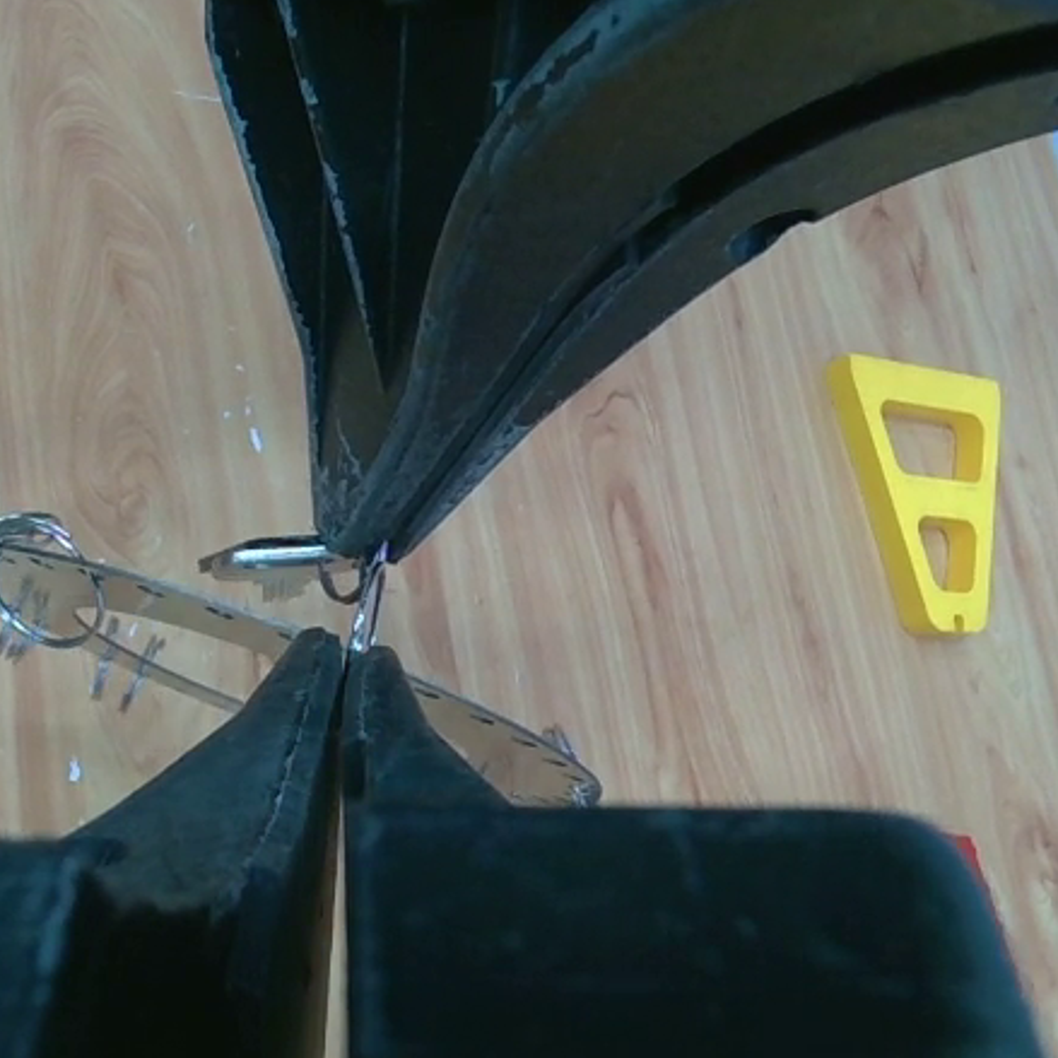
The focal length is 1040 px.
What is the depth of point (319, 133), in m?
0.117
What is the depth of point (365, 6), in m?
0.112
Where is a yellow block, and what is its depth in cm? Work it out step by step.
Location: (883, 389)
Opposite edges: (913, 365), (913, 630)
Size in pixels = 630 - 365 = 265 px
Physical size: about 12.3 cm
Depth = focal length * physical size / size in pixels = 1040 * 12.3 / 265 = 48.3 cm
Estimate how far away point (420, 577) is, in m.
0.376
